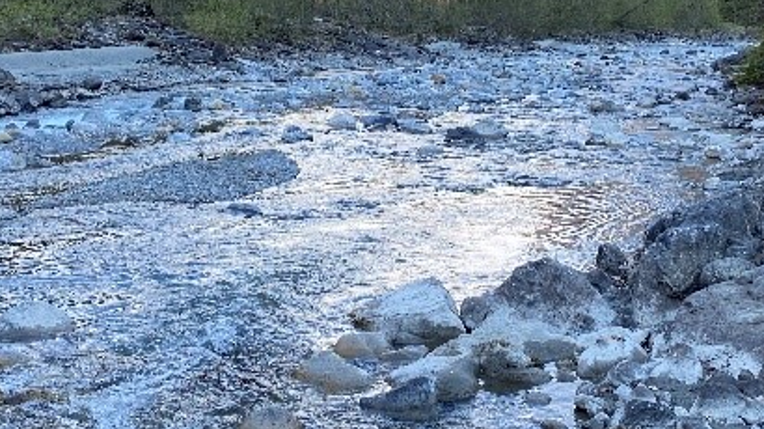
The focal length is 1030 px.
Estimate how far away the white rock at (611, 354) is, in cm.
471.9
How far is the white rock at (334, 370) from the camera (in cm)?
458.2
